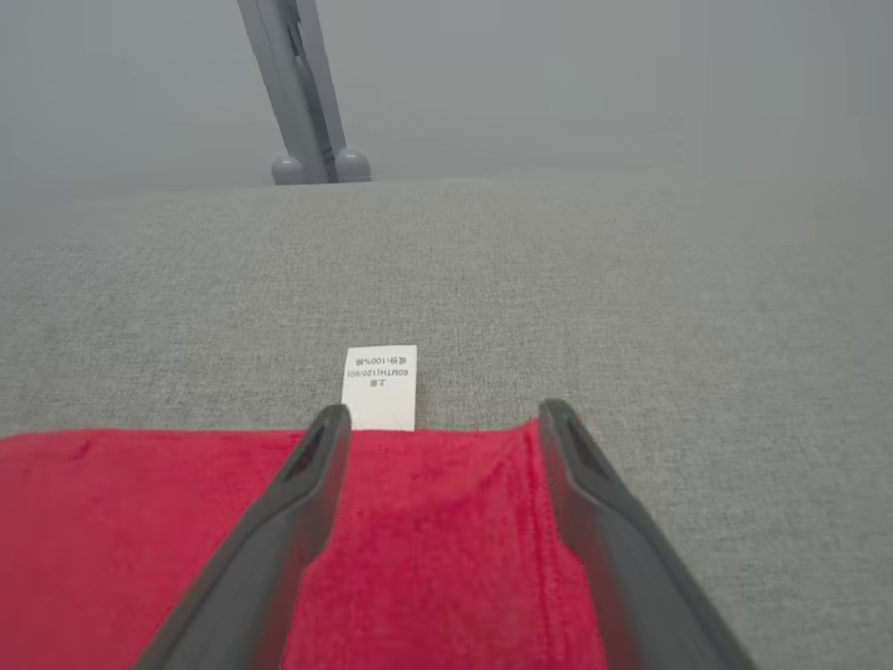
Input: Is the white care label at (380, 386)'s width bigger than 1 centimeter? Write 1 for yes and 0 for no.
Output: 1
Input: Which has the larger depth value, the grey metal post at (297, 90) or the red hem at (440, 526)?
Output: the grey metal post
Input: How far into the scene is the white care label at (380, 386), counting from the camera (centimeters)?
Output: 16.0 centimeters
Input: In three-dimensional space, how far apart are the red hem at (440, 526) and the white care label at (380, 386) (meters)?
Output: 0.050 meters
